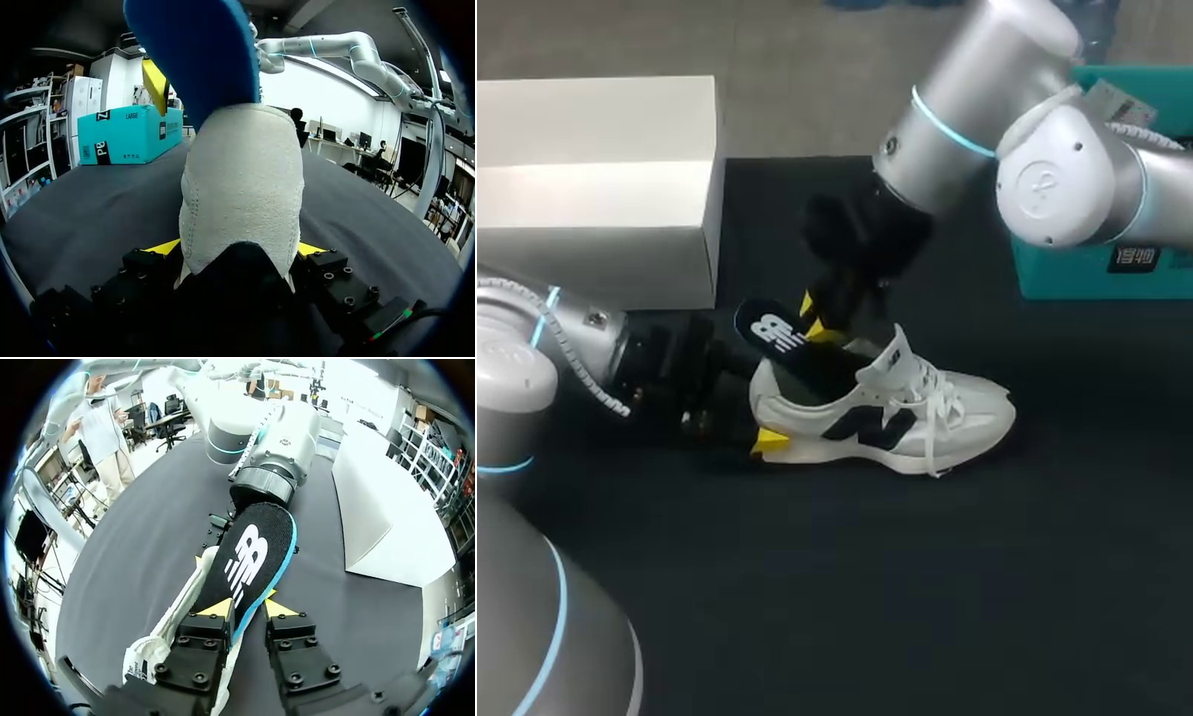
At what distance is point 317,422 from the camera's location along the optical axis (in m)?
0.21

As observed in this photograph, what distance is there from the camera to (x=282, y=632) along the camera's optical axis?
0.07 metres

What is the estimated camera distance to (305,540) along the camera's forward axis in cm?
28.7

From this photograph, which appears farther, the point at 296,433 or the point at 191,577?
the point at 296,433

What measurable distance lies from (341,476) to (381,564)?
263mm

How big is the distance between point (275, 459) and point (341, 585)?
0.23 m

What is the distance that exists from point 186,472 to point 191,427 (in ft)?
12.61

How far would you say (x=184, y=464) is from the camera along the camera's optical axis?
450 mm

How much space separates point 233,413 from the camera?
0.656 ft

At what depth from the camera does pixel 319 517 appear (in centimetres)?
31.9

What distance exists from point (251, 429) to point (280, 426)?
0.05 m

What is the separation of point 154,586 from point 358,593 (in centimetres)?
37.0

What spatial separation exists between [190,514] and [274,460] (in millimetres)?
211

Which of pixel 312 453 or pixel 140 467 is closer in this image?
pixel 312 453

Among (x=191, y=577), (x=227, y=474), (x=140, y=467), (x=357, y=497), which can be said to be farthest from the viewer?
(x=140, y=467)

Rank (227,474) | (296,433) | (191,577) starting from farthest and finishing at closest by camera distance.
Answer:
(227,474) > (296,433) > (191,577)

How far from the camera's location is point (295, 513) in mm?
324

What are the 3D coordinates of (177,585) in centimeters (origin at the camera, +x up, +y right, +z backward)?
(-7.4, -12.0, -23.5)

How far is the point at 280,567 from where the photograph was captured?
9.0cm

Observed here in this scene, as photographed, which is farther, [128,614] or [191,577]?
[128,614]

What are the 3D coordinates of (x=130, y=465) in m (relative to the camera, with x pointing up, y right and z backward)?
(0.730, -1.128, -1.044)

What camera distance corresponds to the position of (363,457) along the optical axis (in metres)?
0.22

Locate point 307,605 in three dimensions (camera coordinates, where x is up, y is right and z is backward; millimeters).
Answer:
(-99, 93, -220)
